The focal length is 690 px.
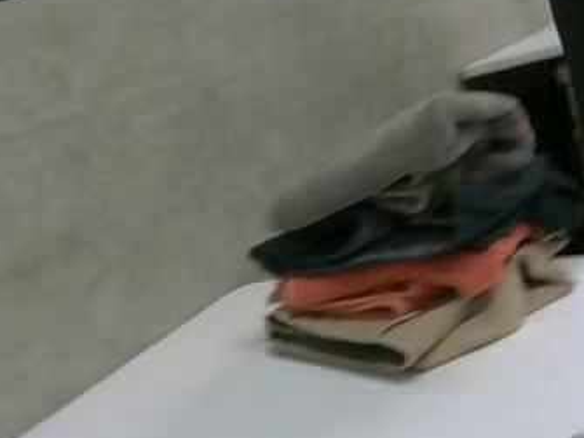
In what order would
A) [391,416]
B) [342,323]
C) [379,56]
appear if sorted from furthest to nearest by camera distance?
[379,56]
[342,323]
[391,416]

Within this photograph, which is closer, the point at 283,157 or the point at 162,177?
the point at 162,177

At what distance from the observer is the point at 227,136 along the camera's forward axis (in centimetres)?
101.8

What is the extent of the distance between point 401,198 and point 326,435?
198 mm

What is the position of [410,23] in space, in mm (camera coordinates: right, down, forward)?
(270, -447, 1536)

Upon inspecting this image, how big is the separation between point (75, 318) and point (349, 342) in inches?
13.25

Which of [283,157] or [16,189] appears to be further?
[283,157]

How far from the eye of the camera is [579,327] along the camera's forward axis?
0.586 m

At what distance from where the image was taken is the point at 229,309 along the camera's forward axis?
912 mm

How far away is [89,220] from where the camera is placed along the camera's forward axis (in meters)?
0.814

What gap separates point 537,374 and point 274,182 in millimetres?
626

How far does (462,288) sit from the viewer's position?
58.4 centimetres

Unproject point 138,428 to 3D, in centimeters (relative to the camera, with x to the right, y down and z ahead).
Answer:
(-14.3, 19.2, 64.9)

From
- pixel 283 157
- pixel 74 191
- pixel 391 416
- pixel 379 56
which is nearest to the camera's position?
pixel 391 416

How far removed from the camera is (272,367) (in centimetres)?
68.7

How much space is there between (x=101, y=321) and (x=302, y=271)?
0.299m

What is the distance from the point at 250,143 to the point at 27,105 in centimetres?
38.2

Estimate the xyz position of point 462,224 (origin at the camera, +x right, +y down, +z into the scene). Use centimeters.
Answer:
(13.9, 0.3, 57.0)

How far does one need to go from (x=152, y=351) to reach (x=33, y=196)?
0.238m

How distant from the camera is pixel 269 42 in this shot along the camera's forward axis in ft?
3.674

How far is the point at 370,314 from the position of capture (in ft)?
2.042

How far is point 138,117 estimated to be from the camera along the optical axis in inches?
34.86

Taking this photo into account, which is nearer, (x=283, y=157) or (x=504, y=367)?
(x=504, y=367)
